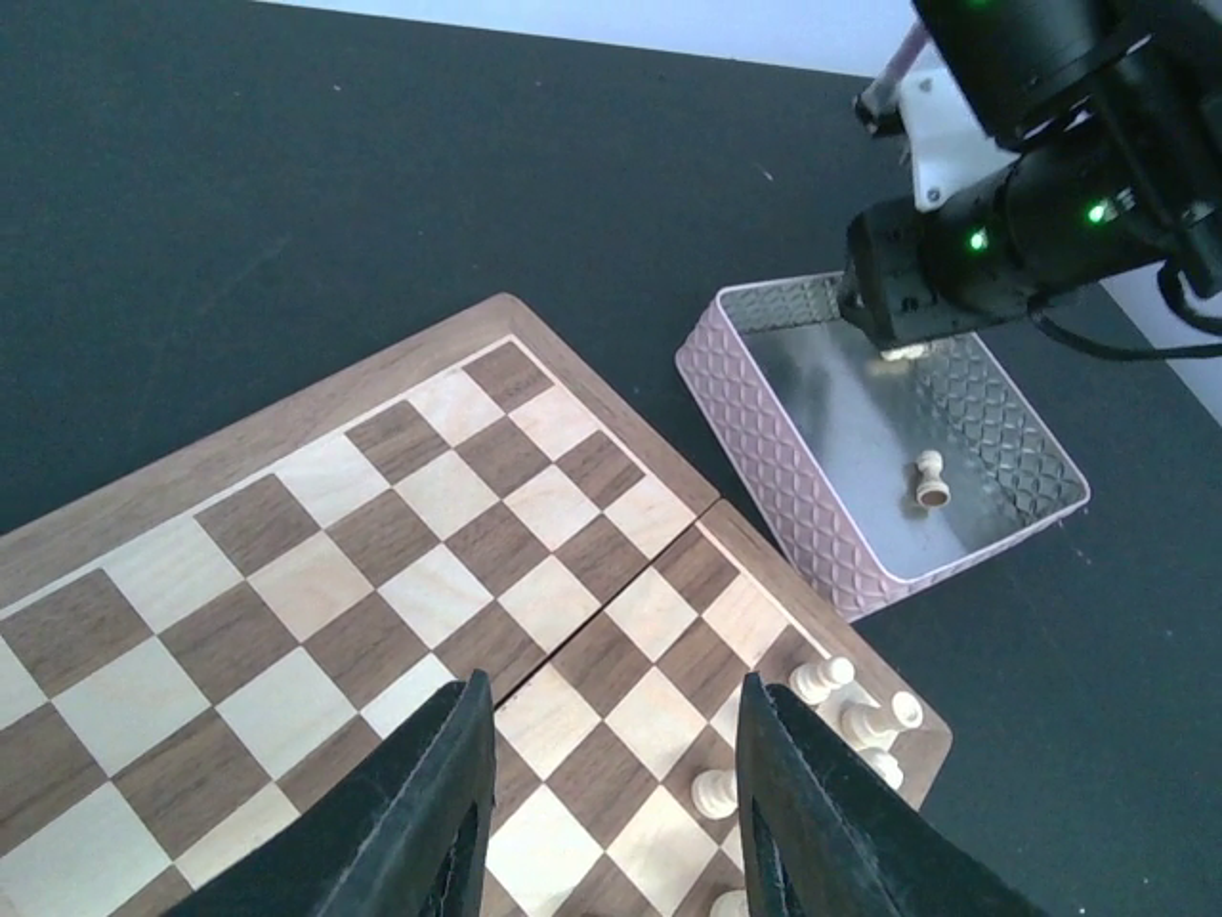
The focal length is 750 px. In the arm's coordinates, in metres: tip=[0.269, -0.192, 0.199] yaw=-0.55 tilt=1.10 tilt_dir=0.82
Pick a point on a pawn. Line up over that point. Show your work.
Pawn: at (930, 488)
Where the gripper would land: (410, 884)
Offset right in the picture ≈ 0.247 m
Offset up in the picture ≈ 0.200 m
Picture right, in the arm's axes = (cos(yaw), sin(yaw)) = (cos(-0.55), sin(-0.55)) = (0.853, -0.523)
Picture up, in the arm's axes = (-sin(yaw), cos(yaw)) = (0.523, 0.853)
Move = offset right * picture right + offset up * picture up = 0.247 * (0.853, -0.523) + 0.200 * (0.523, 0.853) = (0.315, 0.041) m
New position = tip + move = (0.269, -0.192) + (0.315, 0.041) = (0.584, -0.151) m
Length of the move = sqrt(0.315^2 + 0.041^2) = 0.318 m
Already lined up (within 0.02 m)? 0.318 >= 0.02, so no
